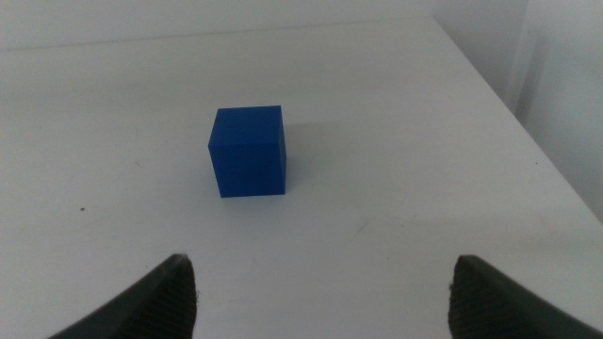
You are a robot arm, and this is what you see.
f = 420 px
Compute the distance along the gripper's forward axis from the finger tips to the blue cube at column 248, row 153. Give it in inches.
About 7 in.
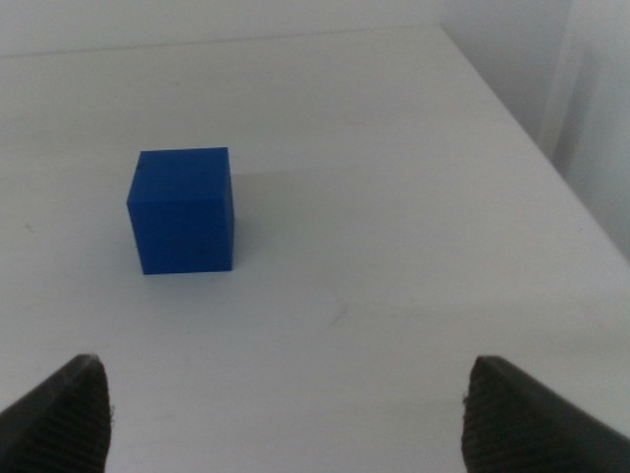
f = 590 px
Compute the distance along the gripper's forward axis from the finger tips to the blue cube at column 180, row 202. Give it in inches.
About 7 in.
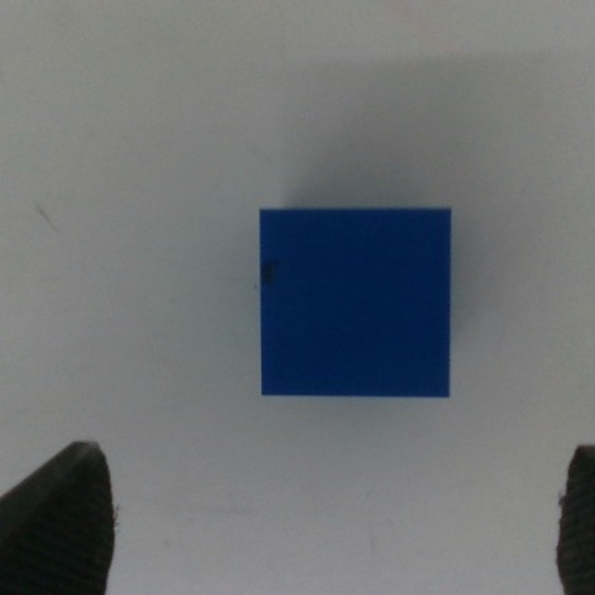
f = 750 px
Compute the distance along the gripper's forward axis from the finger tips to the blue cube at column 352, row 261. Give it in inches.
About 3 in.
